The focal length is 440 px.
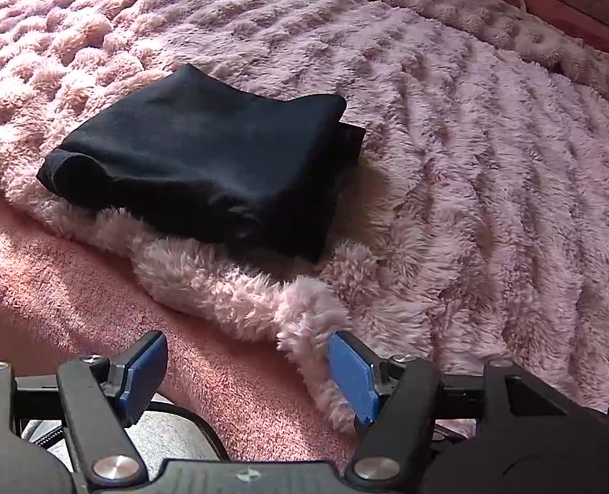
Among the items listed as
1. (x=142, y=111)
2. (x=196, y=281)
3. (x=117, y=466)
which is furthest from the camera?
(x=142, y=111)

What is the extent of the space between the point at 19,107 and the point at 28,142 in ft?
0.222

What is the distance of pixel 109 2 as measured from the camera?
655 millimetres

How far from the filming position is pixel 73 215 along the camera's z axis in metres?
0.346

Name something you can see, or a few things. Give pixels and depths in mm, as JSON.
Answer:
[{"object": "pink fluffy blanket", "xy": [484, 170], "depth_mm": 485}]

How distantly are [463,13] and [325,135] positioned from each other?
760mm

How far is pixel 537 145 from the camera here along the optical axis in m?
0.552

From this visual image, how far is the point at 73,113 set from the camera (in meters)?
0.443

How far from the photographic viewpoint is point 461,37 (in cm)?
85.0

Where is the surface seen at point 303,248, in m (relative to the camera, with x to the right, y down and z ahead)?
(0.000, 0.001, 0.353)

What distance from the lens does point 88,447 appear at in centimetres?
6.3

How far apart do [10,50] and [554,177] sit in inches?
30.57

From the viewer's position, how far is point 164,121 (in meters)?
0.407

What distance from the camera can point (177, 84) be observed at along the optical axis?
1.483 feet

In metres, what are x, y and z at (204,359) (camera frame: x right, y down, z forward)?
(-0.069, 0.079, 0.301)

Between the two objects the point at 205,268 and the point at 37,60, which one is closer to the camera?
the point at 205,268

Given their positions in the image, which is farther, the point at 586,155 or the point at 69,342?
the point at 586,155

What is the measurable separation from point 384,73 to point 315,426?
49.2 centimetres
